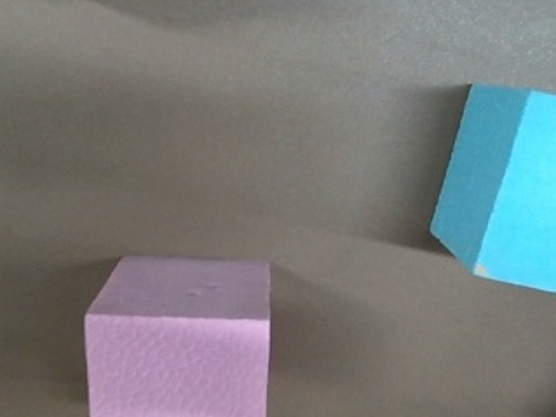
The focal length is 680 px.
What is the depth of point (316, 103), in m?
0.251
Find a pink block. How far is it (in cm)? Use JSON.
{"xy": [178, 369], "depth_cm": 21.0}
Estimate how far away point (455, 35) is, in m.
0.244
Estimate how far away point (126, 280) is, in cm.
24.0
